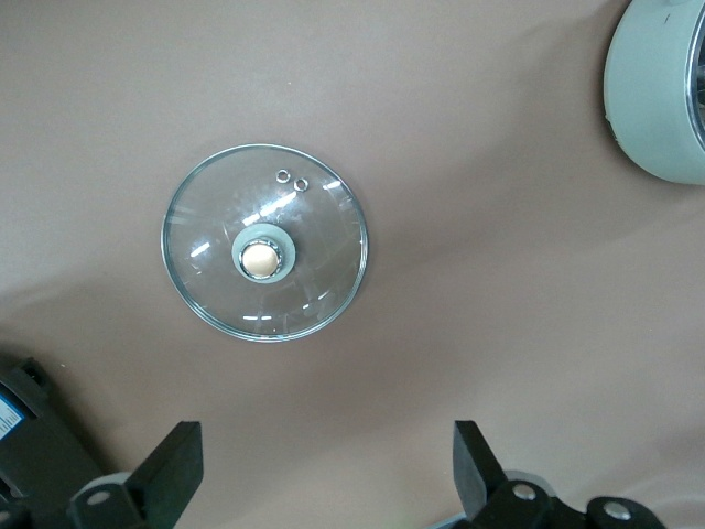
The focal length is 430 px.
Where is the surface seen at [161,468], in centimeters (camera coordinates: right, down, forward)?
(-5.4, 5.6, 11.8)

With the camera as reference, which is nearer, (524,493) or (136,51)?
(524,493)

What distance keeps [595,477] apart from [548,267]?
0.362 metres

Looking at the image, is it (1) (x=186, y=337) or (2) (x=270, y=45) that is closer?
(2) (x=270, y=45)

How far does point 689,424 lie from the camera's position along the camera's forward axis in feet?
2.077

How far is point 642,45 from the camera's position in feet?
1.327

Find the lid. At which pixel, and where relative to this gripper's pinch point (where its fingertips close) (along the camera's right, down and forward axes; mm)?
(321, 274), offset (-32, -56, 355)

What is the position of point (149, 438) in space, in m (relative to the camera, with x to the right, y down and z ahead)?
(-0.277, 0.226, 0.568)

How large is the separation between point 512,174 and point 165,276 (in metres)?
0.429

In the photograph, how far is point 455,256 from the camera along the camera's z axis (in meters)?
0.527

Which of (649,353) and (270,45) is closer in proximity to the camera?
(270,45)

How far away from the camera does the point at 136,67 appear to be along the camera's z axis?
440 mm

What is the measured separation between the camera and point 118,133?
457 millimetres

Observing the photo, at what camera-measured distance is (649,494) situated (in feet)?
2.187

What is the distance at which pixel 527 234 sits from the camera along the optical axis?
0.526 meters

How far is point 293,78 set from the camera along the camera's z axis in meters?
0.455

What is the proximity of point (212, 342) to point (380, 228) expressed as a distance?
254 millimetres

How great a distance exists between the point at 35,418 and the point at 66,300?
13.4 centimetres
